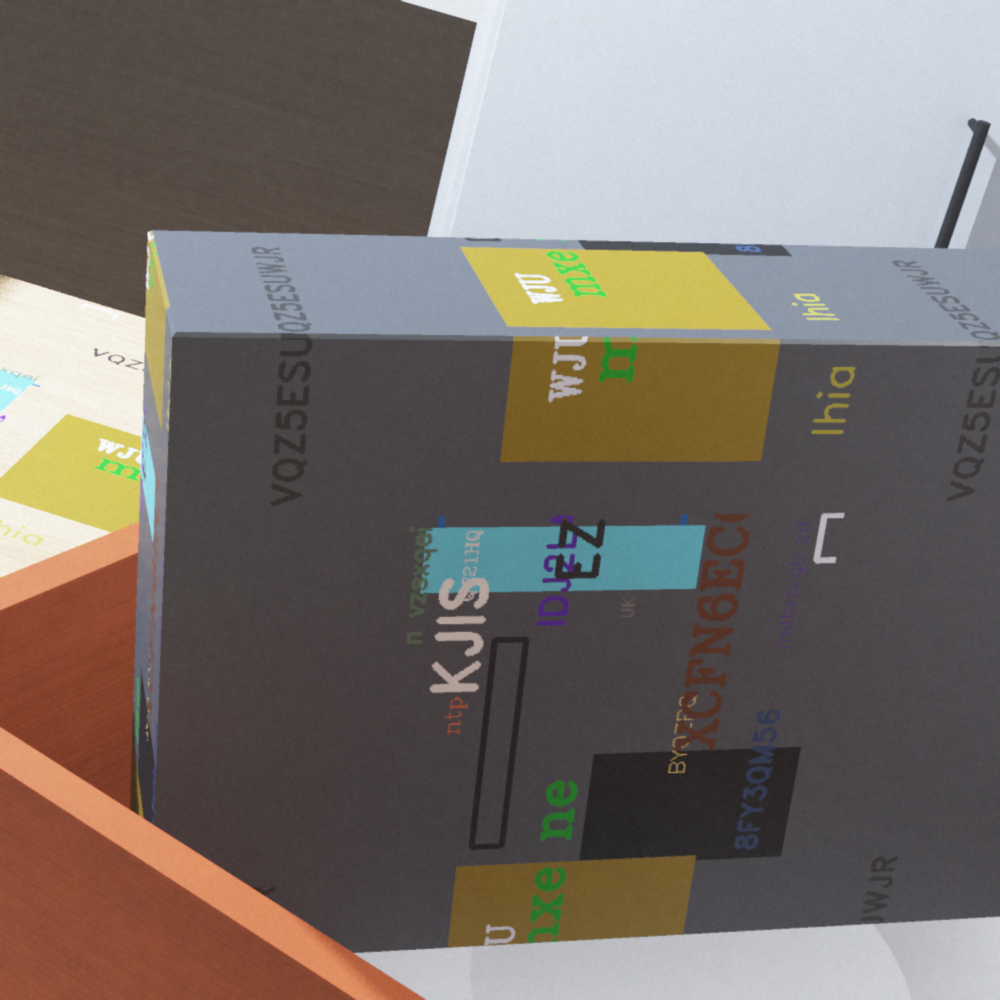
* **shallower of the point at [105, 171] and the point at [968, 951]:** point at [968, 951]
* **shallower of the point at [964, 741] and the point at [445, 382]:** point at [445, 382]
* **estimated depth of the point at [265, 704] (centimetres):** 47.3
